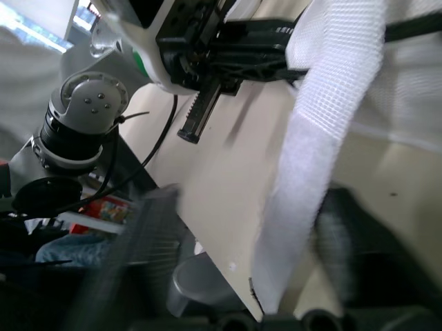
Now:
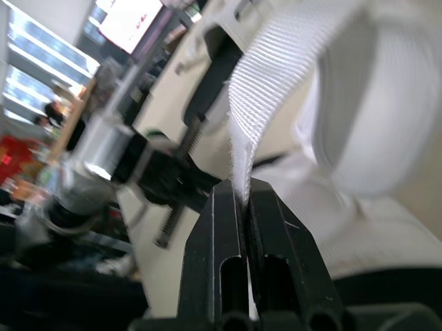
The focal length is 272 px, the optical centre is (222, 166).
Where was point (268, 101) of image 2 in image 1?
moved
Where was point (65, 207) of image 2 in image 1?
[68, 124]
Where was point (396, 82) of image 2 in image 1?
out of view
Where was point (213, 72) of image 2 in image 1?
out of view
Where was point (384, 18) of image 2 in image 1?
out of view
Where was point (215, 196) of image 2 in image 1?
on the gripper
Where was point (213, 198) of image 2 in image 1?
on the gripper
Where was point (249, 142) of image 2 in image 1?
moved
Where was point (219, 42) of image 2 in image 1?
out of view
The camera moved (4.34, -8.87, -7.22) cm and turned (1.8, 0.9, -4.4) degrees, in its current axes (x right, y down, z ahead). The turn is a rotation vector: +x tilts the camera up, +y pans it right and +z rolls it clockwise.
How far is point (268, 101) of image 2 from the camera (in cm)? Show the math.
Match in image 1: it moved, so can't triangulate
Depth by eye ~ 7.8 cm
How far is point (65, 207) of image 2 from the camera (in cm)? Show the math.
Match in image 1: (68, 124)
Lens distortion: small
Corrected for the turn = (68, 124) rotated by (-1.8, -0.9, 4.4) degrees = (66, 120)
Parallax in y = 120 - 207 = -87 px
Pixels from centre = 120 - 166 = -46 px
Depth = (focal length * move down - pixels from centre * move ahead) / parallax = (272 * (-8.87) - (-46) * (-7.22)) / (-87) = (-2412.64 - 332.12) / (-87) = -2744.76 / (-87) = 31.5 cm
